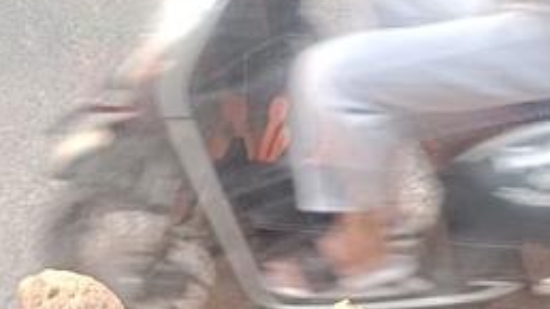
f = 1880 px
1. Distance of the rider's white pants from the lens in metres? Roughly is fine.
Around 3.3 m.
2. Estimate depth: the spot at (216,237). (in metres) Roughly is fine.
Around 3.5 m.
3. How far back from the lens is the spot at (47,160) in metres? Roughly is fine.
Around 3.6 m.
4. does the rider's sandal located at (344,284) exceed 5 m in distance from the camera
No.
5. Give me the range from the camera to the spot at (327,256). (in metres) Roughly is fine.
Around 3.5 m.
